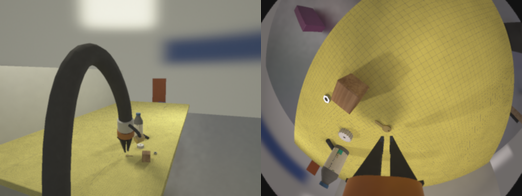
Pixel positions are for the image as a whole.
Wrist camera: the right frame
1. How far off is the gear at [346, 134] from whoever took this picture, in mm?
Estimated at 192 millimeters.
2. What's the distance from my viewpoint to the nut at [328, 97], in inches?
About 6 inches.
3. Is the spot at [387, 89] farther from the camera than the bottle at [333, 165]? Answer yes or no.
no
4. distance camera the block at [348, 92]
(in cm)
I'd say 11 centimeters.
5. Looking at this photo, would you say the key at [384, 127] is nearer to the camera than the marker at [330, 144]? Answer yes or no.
yes
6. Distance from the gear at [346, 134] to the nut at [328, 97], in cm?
Around 10 centimeters.
